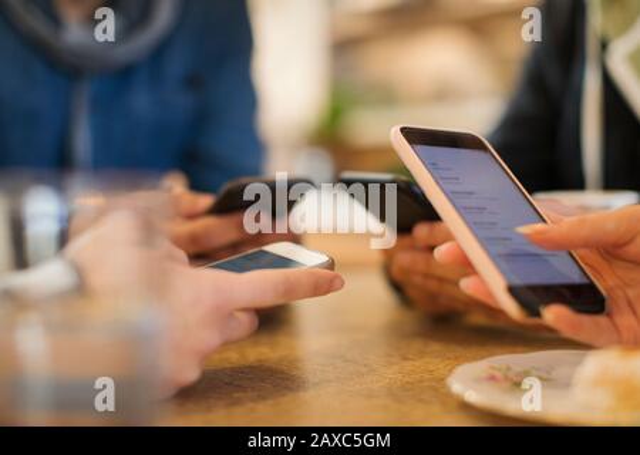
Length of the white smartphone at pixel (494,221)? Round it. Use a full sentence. At its longest, the white smartphone at pixel (494,221) measures roughly 14 cm.
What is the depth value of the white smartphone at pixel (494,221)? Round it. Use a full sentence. Looking through the camera, the white smartphone at pixel (494,221) is about 66 cm away.
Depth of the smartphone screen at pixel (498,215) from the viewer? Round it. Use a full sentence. Seen from the camera, the smartphone screen at pixel (498,215) lies at a depth of 67 cm.
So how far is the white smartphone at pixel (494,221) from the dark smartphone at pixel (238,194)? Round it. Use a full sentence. The direct distance between the white smartphone at pixel (494,221) and the dark smartphone at pixel (238,194) works out to 27 cm.
